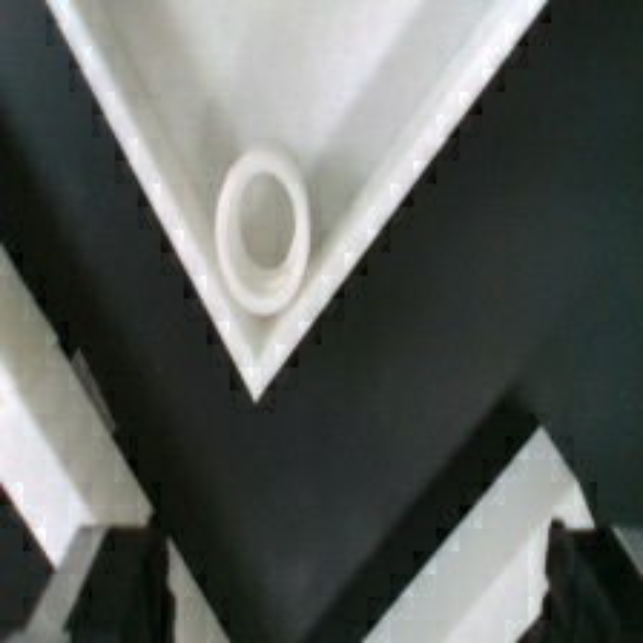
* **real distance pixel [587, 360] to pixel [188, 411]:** 176mm
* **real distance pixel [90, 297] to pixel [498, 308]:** 171mm
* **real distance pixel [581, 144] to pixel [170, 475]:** 191mm
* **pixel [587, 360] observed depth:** 201mm
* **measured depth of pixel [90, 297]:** 187mm
